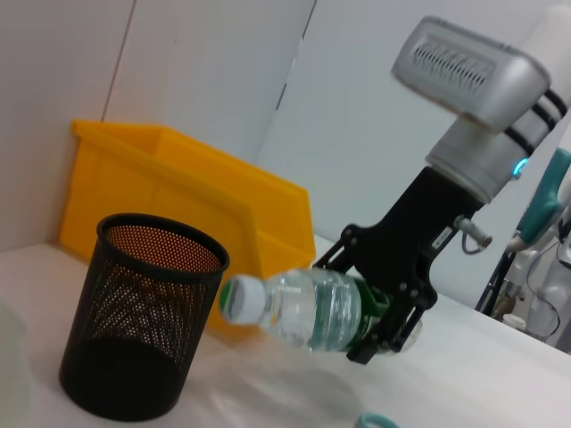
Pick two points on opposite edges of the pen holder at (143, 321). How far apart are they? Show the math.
True size ~ 7.6 cm
Edge pixels: (78, 303), (201, 335)
Apparent size = sqrt((201 - 78)**2 + (335 - 303)**2) = 127 px
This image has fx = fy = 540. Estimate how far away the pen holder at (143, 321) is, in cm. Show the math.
Distance from the camera = focal length * true size / apparent size = 540 * 7.6 / 127 = 32.3 cm
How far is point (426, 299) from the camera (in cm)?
39.4
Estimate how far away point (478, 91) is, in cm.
32.7
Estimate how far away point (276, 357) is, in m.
0.466
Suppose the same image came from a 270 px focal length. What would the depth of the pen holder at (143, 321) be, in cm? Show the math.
Distance from the camera = focal length * true size / apparent size = 270 * 7.6 / 127 = 16.2 cm
